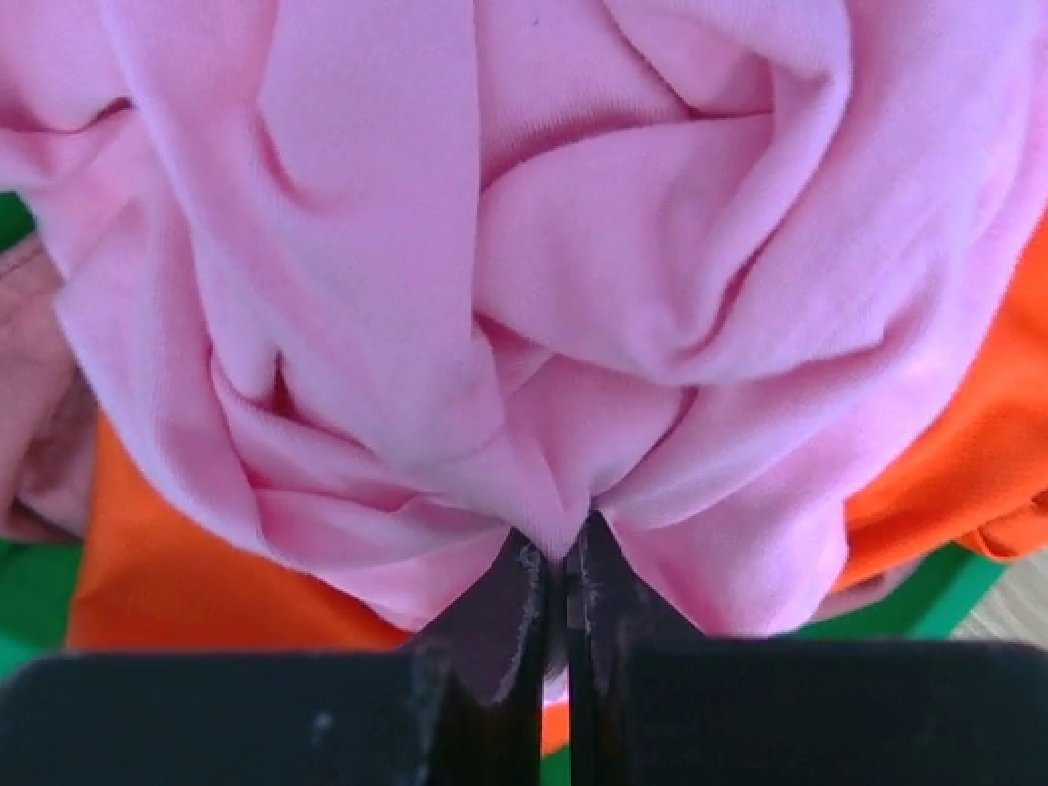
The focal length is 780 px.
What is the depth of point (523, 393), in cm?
12.7
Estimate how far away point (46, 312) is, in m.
0.16
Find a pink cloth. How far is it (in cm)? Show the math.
Location: (20, 402)
Edge pixels: (22, 243), (22, 538)
Size in pixels = 538 − 243 = 295 px
Real size ≈ 6.6 cm
Distance from the camera = focal length × real size / size in pixels = 780 × 6.6 / 295 = 17.5 cm
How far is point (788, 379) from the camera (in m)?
0.12
